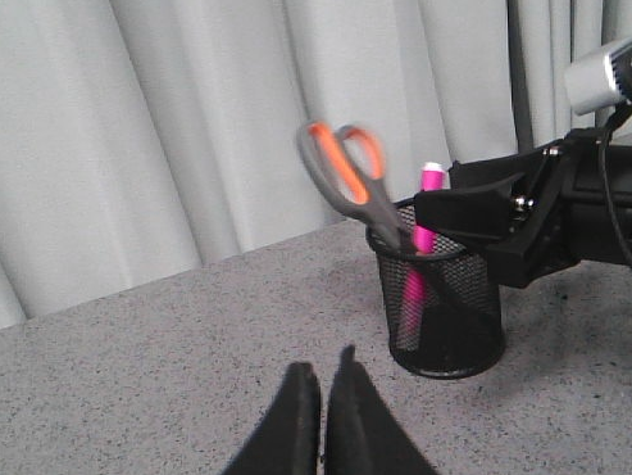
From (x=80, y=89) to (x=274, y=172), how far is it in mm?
187

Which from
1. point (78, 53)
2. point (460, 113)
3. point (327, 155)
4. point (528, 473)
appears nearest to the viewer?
point (528, 473)

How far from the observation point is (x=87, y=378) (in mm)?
481

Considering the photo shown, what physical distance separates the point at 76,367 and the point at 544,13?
1.788 ft

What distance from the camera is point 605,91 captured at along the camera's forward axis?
0.900 ft

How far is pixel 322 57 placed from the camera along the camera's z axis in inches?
22.49

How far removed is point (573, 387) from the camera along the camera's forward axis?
0.397m

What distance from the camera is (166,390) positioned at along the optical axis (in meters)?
0.454

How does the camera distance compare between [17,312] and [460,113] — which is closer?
[17,312]

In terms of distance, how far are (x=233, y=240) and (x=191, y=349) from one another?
0.157 metres

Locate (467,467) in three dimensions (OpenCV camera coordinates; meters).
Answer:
(0.085, 0.129, 0.357)

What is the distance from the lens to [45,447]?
42.4 cm

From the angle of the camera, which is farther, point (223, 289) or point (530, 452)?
point (223, 289)

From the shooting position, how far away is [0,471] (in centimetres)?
41.0

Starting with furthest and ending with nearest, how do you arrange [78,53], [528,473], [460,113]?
1. [460,113]
2. [78,53]
3. [528,473]

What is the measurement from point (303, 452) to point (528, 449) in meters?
0.320

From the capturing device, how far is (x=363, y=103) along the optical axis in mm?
594

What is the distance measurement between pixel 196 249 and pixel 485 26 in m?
0.366

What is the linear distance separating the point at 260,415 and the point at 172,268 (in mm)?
221

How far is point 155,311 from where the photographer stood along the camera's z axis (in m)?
0.547

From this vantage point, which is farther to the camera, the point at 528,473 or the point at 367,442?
the point at 528,473

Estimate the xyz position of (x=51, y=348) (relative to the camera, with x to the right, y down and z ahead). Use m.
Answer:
(-0.214, 0.090, 0.521)

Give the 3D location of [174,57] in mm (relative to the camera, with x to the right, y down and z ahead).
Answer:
(-120, -153, 538)
